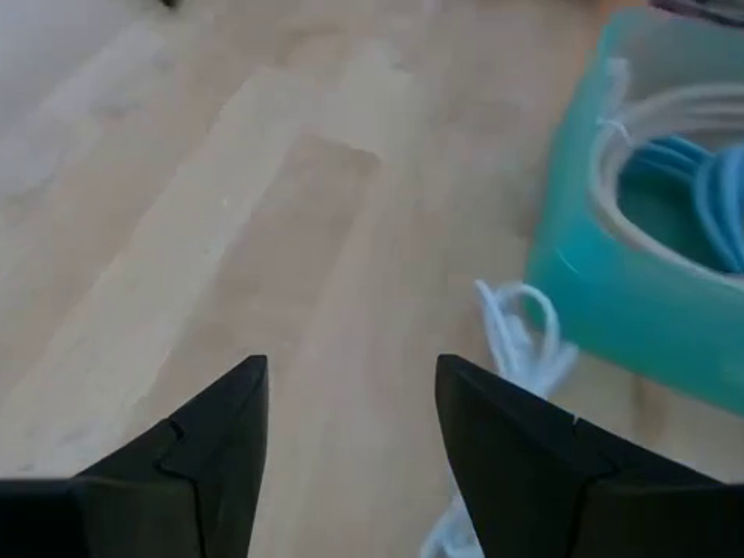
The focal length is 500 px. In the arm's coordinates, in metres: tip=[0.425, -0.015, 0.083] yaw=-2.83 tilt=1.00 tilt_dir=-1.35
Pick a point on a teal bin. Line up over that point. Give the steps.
Teal bin: at (696, 332)
Where the gripper would land: (299, 483)
Error right in the picture ≈ 0.148 m
Error up in the picture ≈ 0.049 m
Picture right, in the arm's axes = (cos(yaw), sin(yaw)) = (cos(-2.83), sin(-2.83)) = (-0.952, -0.307)
Picture up, in the arm's axes = (-sin(yaw), cos(yaw)) = (0.307, -0.952)
Move = error right * picture right + error up * picture up = 0.148 * (-0.952, -0.307) + 0.049 * (0.307, -0.952) = (-0.126, -0.092) m
Goal = tip + move = (0.425, -0.015) + (-0.126, -0.092) = (0.299, -0.107) m
Length of the move = sqrt((-0.126)^2 + (-0.092)^2) = 0.156 m
Lined up before the move (within 0.02 m)? 0.156 >= 0.02, so no
